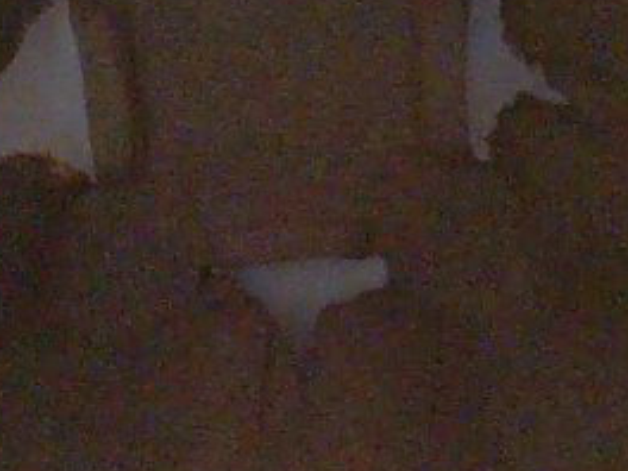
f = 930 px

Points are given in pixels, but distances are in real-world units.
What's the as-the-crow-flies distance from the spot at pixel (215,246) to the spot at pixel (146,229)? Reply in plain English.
The estimated distance from the spot at pixel (146,229) to the spot at pixel (215,246) is 0.8cm.
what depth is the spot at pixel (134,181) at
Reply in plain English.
In camera coordinates, the spot at pixel (134,181) has a depth of 11.2cm.
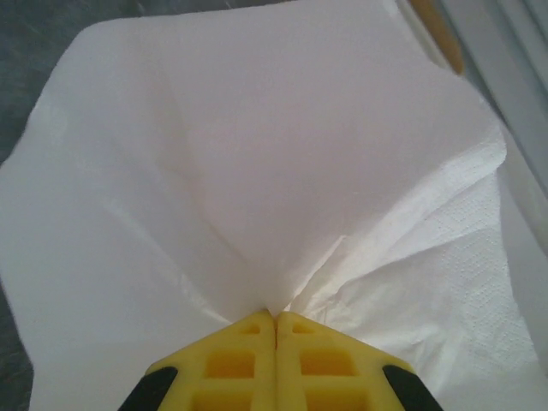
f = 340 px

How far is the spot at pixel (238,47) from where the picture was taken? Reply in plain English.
Measured from the camera, the spot at pixel (238,47) is 17.0cm away.
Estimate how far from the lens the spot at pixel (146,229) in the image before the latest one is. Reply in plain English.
The image puts the spot at pixel (146,229) in the image before the latest one at a depth of 11.2cm.
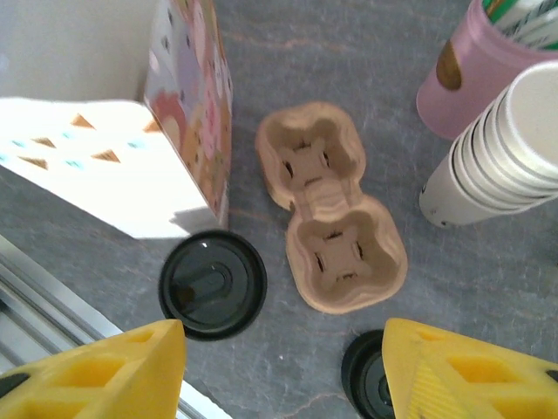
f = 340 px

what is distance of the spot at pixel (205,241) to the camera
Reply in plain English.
Along the camera's viewing axis, the spot at pixel (205,241) is 27.7cm out.
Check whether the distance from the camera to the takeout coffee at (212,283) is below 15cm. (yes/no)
no
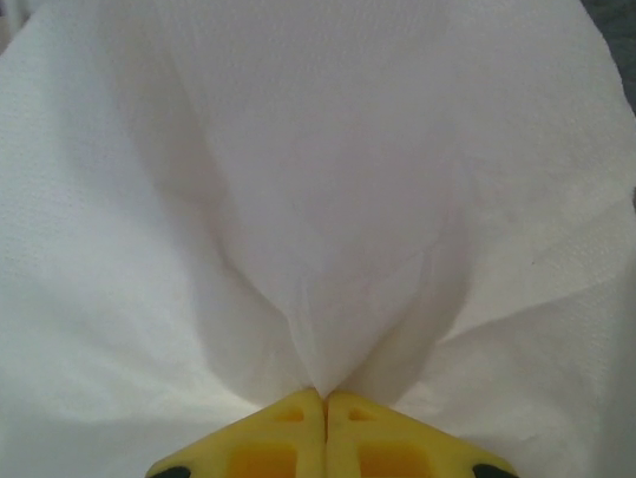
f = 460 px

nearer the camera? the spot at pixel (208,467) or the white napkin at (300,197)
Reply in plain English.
When the spot at pixel (208,467) and the white napkin at (300,197) are compared by distance to the camera, the closer is the spot at pixel (208,467).
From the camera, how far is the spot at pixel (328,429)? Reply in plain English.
The image puts the spot at pixel (328,429) at a depth of 7.4cm.
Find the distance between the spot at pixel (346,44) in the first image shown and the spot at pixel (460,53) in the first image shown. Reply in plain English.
The Euclidean distance from the spot at pixel (346,44) in the first image shown to the spot at pixel (460,53) in the first image shown measures 1.3cm.
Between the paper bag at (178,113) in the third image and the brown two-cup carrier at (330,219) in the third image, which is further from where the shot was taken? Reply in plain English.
Ranking the brown two-cup carrier at (330,219) in the third image and the paper bag at (178,113) in the third image by depth, the farther comes out as the brown two-cup carrier.
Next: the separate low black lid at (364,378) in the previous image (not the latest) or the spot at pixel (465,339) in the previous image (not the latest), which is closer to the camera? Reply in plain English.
Of the separate low black lid at (364,378) in the previous image (not the latest) and the spot at pixel (465,339) in the previous image (not the latest), the camera is closer to the spot at pixel (465,339) in the previous image (not the latest).
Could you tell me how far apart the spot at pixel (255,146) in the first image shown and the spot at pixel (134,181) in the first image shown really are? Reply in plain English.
Going straight from the spot at pixel (255,146) in the first image shown to the spot at pixel (134,181) in the first image shown covers 1.5cm.
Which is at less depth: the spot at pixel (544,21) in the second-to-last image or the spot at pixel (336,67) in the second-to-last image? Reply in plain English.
The spot at pixel (544,21) in the second-to-last image and the spot at pixel (336,67) in the second-to-last image differ in depth, and the closer of them is the spot at pixel (544,21) in the second-to-last image.
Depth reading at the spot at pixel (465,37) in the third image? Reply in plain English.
The spot at pixel (465,37) in the third image lies at roughly 32.8cm from the camera.
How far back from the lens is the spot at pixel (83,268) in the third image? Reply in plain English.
The z-distance from the camera to the spot at pixel (83,268) in the third image is 38.9cm.
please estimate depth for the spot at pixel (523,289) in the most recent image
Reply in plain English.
The distance between the lens and the spot at pixel (523,289) in the most recent image is 12.1cm.
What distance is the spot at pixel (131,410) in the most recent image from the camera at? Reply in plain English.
The camera sees the spot at pixel (131,410) in the most recent image at a depth of 12.3cm.
